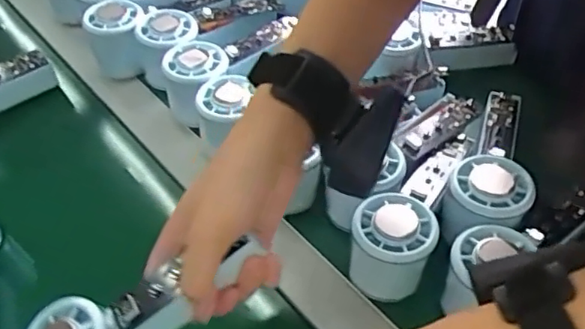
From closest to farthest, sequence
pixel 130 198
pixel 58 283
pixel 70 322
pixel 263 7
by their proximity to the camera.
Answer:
1. pixel 70 322
2. pixel 263 7
3. pixel 58 283
4. pixel 130 198

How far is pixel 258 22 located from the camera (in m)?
0.585

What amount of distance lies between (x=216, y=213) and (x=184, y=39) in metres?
0.275

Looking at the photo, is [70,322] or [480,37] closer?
[70,322]

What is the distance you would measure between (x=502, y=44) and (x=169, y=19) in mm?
312

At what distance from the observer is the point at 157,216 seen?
3.496ft

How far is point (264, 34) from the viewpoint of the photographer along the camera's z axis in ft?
1.875

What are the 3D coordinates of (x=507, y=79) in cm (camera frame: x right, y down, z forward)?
(18.6, -7.4, 50.2)

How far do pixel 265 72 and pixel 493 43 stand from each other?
11.09 inches

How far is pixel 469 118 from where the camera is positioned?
0.477 meters

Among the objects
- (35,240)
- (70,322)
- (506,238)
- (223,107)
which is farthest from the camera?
(35,240)

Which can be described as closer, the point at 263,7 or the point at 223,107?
the point at 223,107

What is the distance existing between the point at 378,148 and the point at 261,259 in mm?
97

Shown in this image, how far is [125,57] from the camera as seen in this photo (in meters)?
0.567

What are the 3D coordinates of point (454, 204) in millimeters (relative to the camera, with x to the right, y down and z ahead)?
(114, 28, 402)

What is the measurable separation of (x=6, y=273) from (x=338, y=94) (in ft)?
1.069

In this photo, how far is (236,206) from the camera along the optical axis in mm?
317

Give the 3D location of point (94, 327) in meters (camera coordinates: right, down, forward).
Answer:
(-0.111, 0.091, 0.314)

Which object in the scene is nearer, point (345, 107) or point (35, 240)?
point (345, 107)

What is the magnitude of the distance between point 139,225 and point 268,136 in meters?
0.756

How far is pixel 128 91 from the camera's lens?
582mm

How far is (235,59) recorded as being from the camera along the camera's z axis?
0.534m

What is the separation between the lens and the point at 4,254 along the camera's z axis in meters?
0.476
